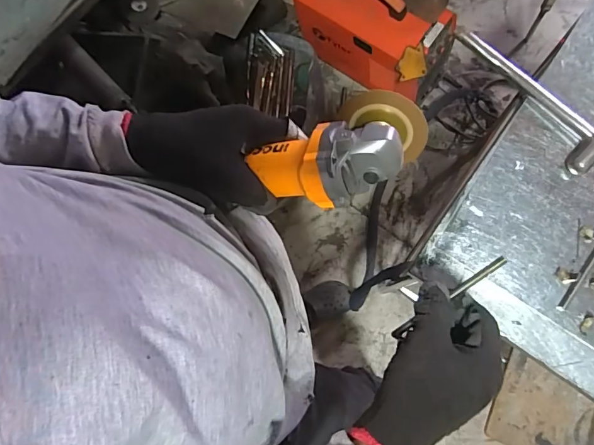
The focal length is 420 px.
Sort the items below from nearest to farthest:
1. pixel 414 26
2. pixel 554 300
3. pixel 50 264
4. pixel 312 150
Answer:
pixel 50 264 → pixel 312 150 → pixel 554 300 → pixel 414 26

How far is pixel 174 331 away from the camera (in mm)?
290

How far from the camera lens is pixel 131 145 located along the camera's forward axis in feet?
1.38

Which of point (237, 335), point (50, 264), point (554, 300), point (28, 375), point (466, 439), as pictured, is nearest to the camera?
point (28, 375)

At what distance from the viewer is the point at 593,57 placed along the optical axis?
1.658 ft

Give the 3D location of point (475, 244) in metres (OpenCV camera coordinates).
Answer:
(0.221, 0.027, 0.494)

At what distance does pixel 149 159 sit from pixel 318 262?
104.4 centimetres

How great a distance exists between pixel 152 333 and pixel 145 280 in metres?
0.04

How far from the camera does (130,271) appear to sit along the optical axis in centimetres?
29.6

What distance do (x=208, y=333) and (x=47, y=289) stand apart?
0.12m

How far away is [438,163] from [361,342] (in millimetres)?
652

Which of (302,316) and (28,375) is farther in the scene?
(302,316)

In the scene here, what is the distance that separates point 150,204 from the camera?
0.36 meters

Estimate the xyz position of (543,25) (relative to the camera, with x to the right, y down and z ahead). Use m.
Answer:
(0.911, -0.729, 1.411)

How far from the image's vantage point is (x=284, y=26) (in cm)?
161.6

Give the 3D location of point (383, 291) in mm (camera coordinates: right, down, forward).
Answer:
(276, 213, 1301)

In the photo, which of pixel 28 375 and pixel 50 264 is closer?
pixel 28 375

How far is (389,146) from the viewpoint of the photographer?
388 mm

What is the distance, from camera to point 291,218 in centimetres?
147.2

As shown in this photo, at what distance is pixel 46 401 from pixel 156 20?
1.22m

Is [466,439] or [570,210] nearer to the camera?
[570,210]

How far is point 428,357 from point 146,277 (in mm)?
224

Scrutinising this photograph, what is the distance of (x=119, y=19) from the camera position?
1.21 metres
